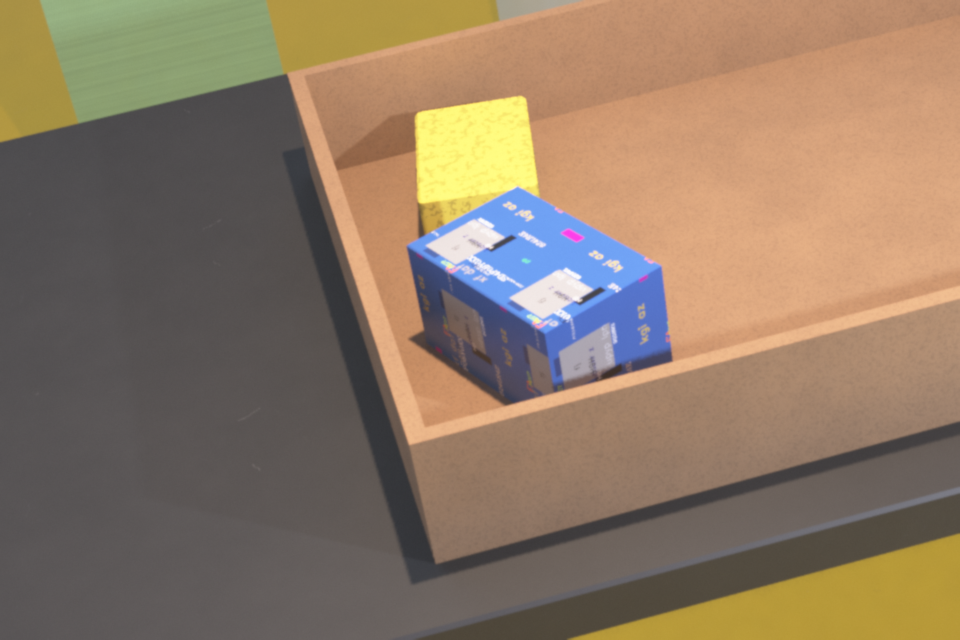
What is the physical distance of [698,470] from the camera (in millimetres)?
935

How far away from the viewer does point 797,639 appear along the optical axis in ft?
6.08

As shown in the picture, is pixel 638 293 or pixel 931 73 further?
pixel 931 73

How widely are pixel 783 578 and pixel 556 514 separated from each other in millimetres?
113

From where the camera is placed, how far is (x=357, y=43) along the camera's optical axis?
9.981 ft

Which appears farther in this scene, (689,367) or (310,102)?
(310,102)

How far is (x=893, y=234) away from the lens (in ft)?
3.58

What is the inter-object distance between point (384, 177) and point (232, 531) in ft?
1.09

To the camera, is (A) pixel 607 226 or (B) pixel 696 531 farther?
(A) pixel 607 226

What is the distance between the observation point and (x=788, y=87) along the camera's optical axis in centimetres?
124.6

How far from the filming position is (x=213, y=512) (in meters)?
0.99

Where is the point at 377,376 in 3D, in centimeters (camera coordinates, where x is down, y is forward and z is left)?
(3.1, 104.0, 5.6)

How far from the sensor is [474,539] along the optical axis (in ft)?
3.04

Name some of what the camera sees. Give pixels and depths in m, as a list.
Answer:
- box (538, 299): 0.974 m

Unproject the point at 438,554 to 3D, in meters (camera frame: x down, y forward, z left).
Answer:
(0.113, 0.926, 0.020)

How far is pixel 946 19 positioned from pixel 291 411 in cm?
54.3

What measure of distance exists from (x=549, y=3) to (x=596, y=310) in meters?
1.48

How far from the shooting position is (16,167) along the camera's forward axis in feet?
4.34
